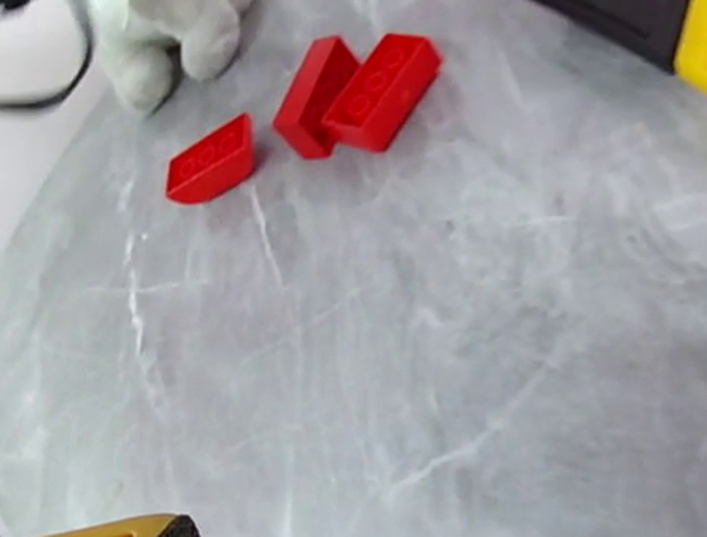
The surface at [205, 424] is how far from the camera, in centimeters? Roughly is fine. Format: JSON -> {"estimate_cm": 31}
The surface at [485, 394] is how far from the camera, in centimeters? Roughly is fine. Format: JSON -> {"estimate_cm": 24}
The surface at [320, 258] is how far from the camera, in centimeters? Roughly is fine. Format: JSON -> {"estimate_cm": 33}
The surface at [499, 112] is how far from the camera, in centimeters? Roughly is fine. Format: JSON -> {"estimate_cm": 31}
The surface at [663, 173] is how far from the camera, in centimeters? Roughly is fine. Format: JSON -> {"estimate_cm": 25}
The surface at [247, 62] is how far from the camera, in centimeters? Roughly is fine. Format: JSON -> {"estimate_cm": 47}
